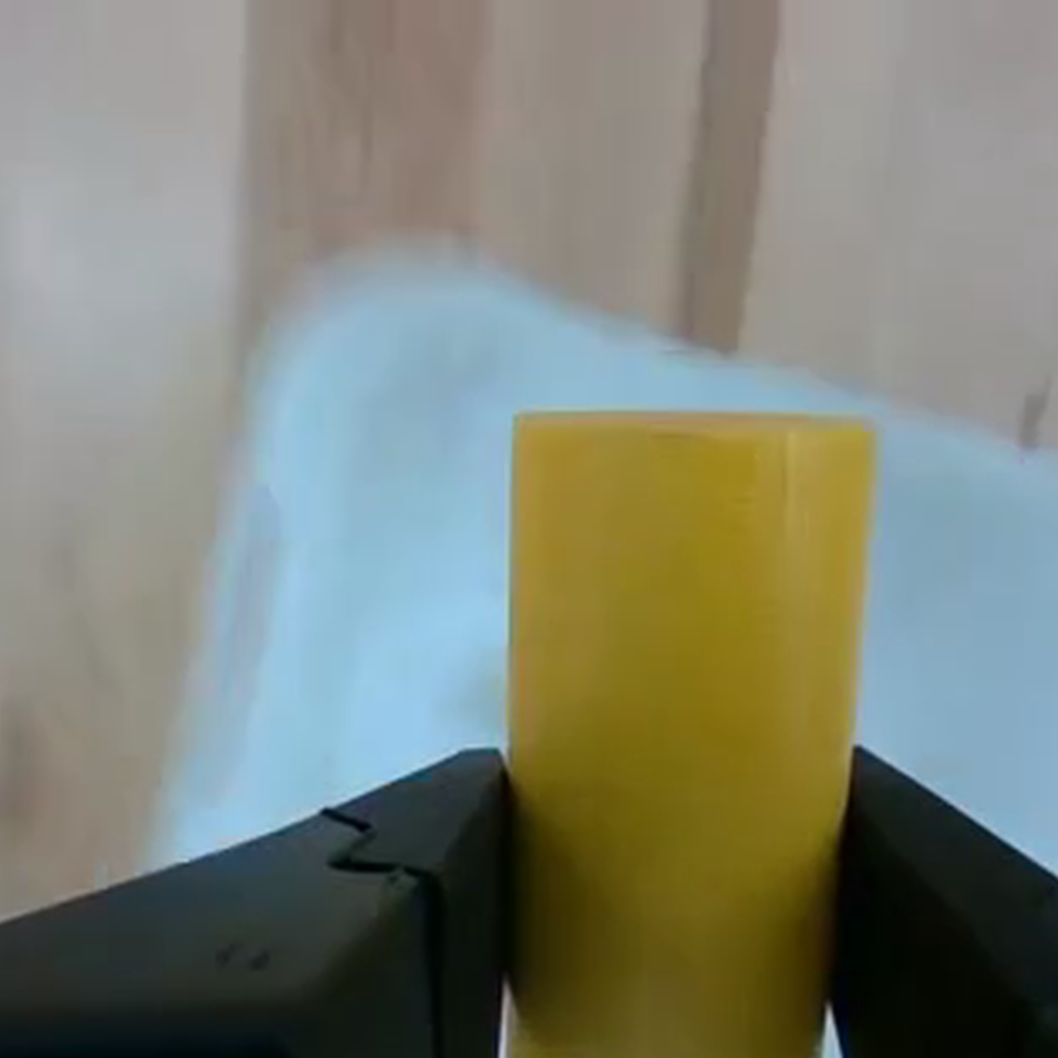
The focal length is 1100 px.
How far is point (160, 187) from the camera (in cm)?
22.6
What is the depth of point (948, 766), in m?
0.252
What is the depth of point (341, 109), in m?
0.227
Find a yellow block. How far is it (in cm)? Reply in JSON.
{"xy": [692, 517], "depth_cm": 8.1}
